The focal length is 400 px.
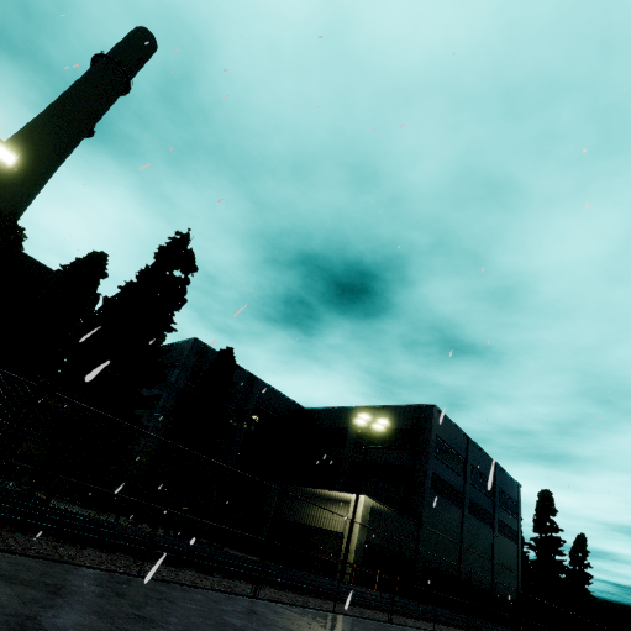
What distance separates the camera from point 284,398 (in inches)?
1726

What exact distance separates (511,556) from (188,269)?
154 ft

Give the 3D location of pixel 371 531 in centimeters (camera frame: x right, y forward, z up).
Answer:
(374, 2587, -1461)

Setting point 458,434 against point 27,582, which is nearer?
point 27,582

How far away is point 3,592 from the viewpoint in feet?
10.9

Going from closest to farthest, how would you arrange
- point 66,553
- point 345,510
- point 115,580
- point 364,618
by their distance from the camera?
point 115,580, point 66,553, point 364,618, point 345,510

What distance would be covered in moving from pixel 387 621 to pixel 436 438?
2640cm

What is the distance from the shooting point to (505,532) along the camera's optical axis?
43.4m

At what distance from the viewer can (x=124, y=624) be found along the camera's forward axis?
11.2 ft

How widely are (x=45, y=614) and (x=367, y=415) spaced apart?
24.2m

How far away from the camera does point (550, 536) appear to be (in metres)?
59.4

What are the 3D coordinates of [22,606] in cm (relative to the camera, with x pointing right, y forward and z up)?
(-233, 309, -235)

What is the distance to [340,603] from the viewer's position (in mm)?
10616

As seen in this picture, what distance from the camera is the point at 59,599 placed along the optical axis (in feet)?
11.7

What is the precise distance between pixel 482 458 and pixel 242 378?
88.5 feet

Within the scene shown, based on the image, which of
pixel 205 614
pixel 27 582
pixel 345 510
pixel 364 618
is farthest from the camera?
pixel 345 510

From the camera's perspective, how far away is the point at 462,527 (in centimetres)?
3544

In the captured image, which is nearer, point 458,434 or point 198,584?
point 198,584

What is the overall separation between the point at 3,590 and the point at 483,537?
45253 mm

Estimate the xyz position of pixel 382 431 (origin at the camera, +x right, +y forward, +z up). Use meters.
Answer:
(6.44, 37.48, -11.43)

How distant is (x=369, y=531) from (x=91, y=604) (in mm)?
25646

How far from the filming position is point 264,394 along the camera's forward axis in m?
41.8

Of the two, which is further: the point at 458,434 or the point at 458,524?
the point at 458,434
